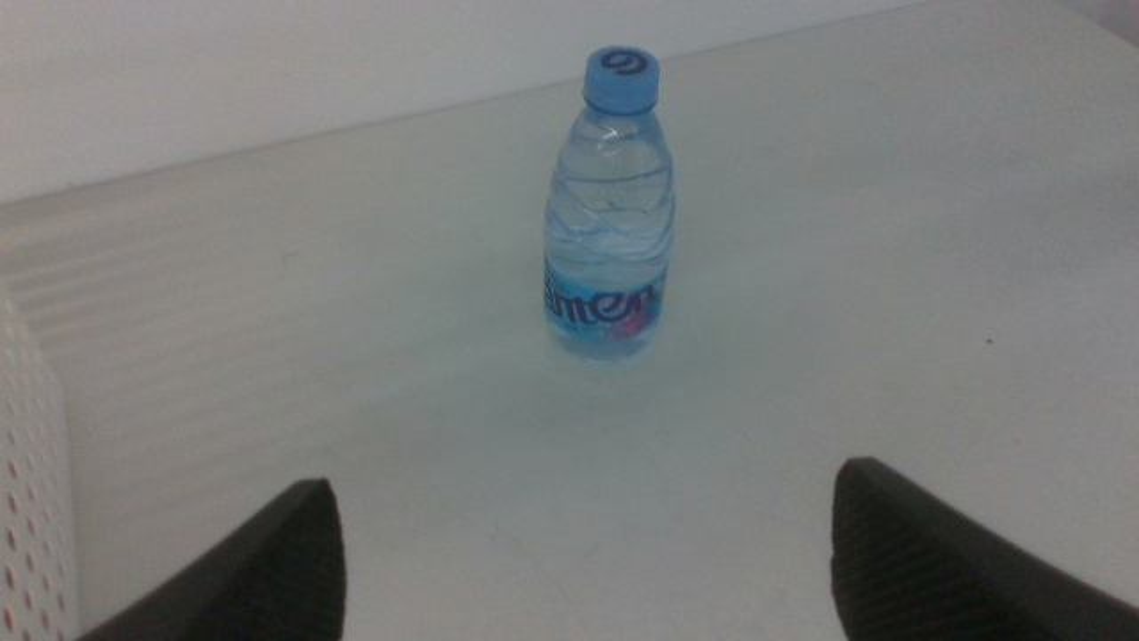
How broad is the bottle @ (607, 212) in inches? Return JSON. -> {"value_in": 2.5}
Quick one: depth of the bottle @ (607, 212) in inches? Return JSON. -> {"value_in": 14.5}
